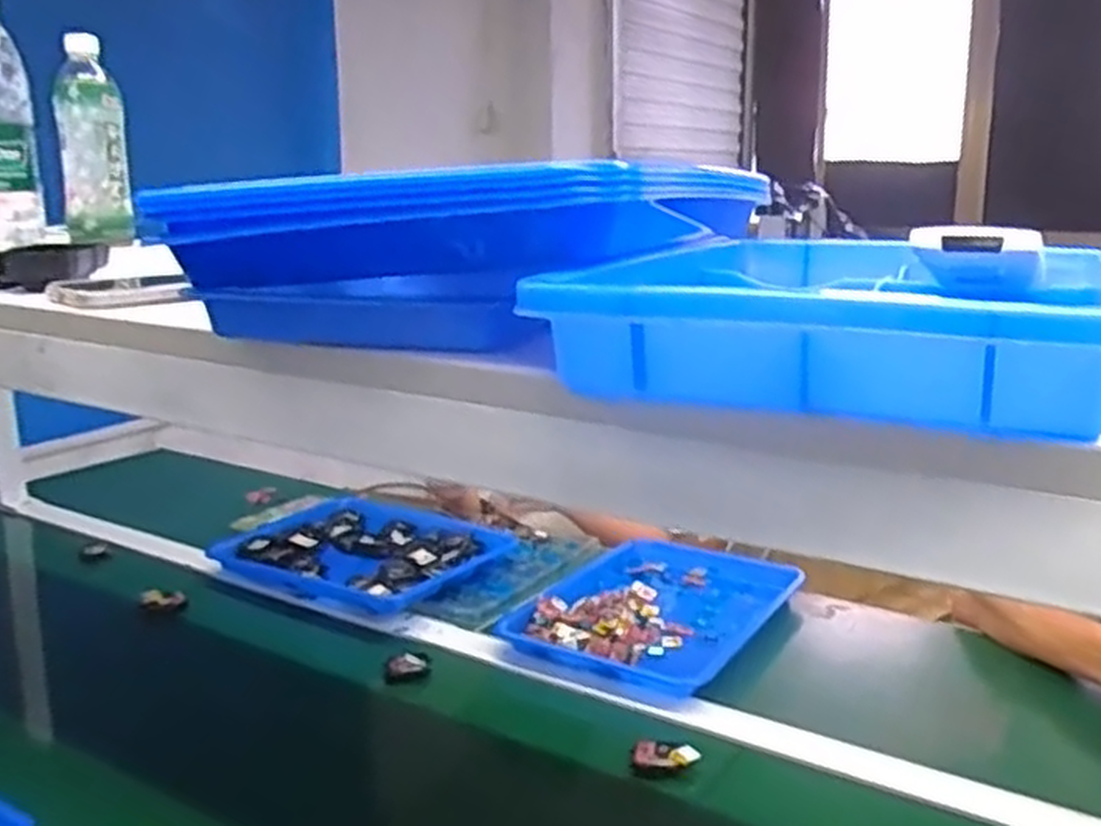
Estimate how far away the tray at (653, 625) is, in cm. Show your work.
Opposite edges: (493, 631), (803, 577)
True size: about 36.6 cm
Size in the image = sqrt((803 - 493)^2 + (631 - 577)^2) = 315 px
Focal length: about 960 px
Distance = focal length * true size / size in the image = 960 * 36.6 / 315 = 111.5 cm
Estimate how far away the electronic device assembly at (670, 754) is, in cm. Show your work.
Opposite edges: (630, 755), (701, 758)
True size: about 6.3 cm
Size in the image = sqrt((701 - 630)^2 + (758 - 755)^2) = 71 px
Distance = focal length * true size / size in the image = 960 * 6.3 / 71 = 85.2 cm
